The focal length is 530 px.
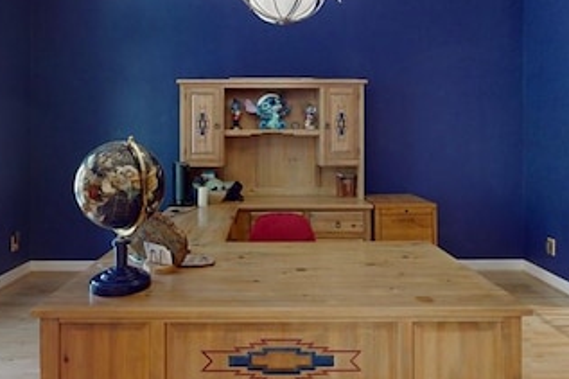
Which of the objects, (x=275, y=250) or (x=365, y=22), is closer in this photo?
(x=275, y=250)

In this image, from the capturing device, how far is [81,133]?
4755 mm

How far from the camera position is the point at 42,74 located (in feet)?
15.4

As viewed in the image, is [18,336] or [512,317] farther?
[18,336]

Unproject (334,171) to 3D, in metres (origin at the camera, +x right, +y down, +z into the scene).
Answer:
(0.45, -0.18, 4.79)

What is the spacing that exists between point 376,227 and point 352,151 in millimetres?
661

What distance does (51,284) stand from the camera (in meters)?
4.50

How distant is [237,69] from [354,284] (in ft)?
10.6

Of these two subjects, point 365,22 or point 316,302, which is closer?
point 316,302

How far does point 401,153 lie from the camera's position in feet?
15.7

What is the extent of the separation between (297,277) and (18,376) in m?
1.81

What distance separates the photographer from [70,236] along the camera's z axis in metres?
4.85

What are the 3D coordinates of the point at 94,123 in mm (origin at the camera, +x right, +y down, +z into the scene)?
(-1695, -606, 4744)

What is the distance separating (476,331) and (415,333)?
7.5 inches

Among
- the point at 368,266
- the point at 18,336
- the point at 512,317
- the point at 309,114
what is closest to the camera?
the point at 512,317

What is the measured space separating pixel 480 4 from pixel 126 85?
3.25m

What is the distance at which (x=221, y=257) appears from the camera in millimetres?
2222

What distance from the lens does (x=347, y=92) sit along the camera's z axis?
4.43 m

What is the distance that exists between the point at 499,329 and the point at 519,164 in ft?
11.5

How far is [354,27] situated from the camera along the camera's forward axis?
4.67 m

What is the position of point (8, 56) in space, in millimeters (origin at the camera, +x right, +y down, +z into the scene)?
(-2277, -1104, 4330)

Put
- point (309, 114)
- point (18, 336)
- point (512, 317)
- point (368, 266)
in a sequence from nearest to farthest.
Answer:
point (512, 317), point (368, 266), point (18, 336), point (309, 114)

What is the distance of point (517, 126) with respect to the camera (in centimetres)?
476
